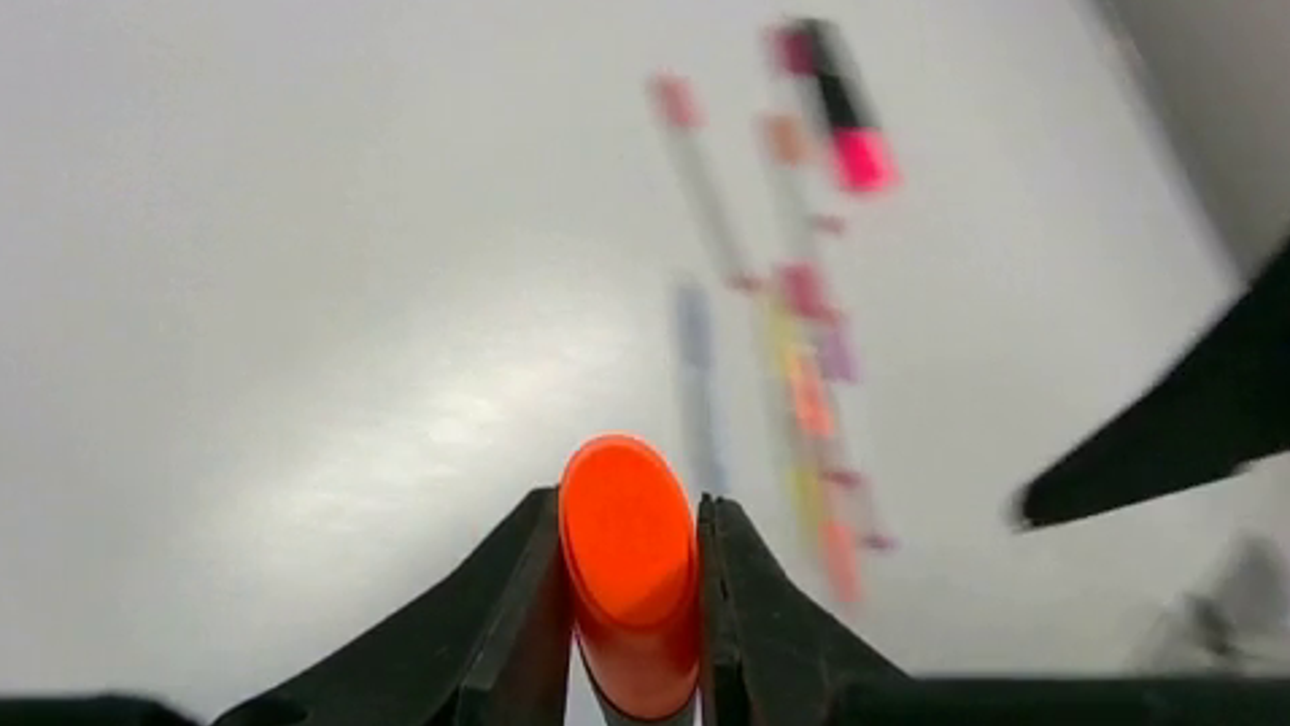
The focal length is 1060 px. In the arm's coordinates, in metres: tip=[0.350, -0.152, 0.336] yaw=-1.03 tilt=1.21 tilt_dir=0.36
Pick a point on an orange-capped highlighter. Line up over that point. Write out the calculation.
Orange-capped highlighter: pixel (627, 527)
Spot straight below the gripper: (628, 518)
Offset right in the image ≈ -0.008 m
Offset up in the image ≈ -0.005 m
Image right, in the arm's axes = (cos(yaw), sin(yaw)) = (cos(-1.03), sin(-1.03)) = (0.515, -0.857)
Image up, in the arm's axes = (-sin(yaw), cos(yaw)) = (0.857, 0.515)
Move = offset right × image right + offset up × image up = -0.008 × (0.515, -0.857) + (-0.005) × (0.857, 0.515) = (-0.008, 0.004) m
Goal = tip + move = (0.350, -0.152) + (-0.008, 0.004) = (0.342, -0.148) m
Length of the move = √((-0.008)² + 0.004²) = 0.009 m
Lined up before moving (within 0.02 m)? 0.009 < 0.02, so yes
